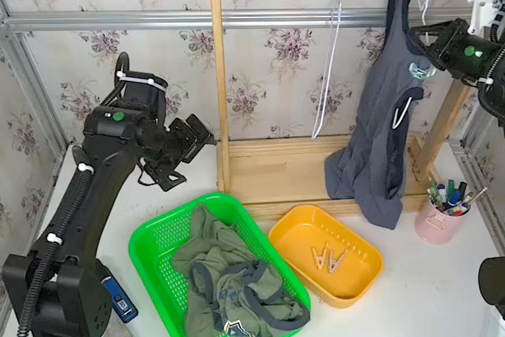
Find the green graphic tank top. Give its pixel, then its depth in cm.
(230, 292), 83.5 cm
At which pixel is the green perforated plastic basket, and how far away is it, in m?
(154, 248), 0.981 m
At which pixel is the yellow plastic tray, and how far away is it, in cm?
(328, 259), 97.9 cm
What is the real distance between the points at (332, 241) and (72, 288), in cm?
67.3
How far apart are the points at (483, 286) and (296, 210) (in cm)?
47.1
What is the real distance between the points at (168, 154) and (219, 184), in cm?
38.3
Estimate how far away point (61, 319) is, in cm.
50.4
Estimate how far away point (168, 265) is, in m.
0.977
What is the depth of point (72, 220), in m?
0.504
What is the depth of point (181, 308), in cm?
91.4
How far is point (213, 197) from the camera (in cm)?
97.8
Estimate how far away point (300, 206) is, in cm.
102.1
